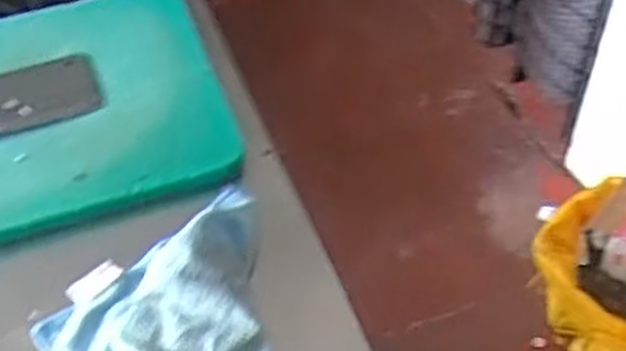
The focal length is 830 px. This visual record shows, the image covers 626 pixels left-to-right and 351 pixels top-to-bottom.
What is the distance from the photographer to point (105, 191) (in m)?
0.728

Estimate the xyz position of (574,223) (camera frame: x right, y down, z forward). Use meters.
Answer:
(0.414, 0.077, 1.312)

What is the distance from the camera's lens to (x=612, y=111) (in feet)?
6.006

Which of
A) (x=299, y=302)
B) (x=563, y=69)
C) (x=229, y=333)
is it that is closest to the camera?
(x=229, y=333)

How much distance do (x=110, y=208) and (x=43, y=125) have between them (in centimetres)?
12.2

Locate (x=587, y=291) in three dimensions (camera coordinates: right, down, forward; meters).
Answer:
(0.417, 0.177, 1.255)

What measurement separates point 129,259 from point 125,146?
0.109 metres

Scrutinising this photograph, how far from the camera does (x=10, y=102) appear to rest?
79.6 centimetres

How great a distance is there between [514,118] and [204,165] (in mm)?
1299

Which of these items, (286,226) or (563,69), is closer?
(286,226)

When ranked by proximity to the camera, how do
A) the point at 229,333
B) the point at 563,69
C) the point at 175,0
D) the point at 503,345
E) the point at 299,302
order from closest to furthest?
the point at 229,333 < the point at 299,302 < the point at 175,0 < the point at 503,345 < the point at 563,69

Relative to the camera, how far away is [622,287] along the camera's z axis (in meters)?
1.254

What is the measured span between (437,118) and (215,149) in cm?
119.5

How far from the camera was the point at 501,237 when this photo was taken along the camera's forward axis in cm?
171.0

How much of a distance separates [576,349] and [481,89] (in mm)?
760

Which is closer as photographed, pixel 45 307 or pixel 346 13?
pixel 45 307

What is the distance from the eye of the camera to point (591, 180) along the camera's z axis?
1944 millimetres

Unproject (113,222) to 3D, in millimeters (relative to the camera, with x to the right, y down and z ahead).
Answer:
(-173, 41, 720)

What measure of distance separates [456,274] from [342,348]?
43.85 inches

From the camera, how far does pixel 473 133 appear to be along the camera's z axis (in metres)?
1.876

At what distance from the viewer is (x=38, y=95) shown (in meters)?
0.810

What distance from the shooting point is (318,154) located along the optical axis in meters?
1.739
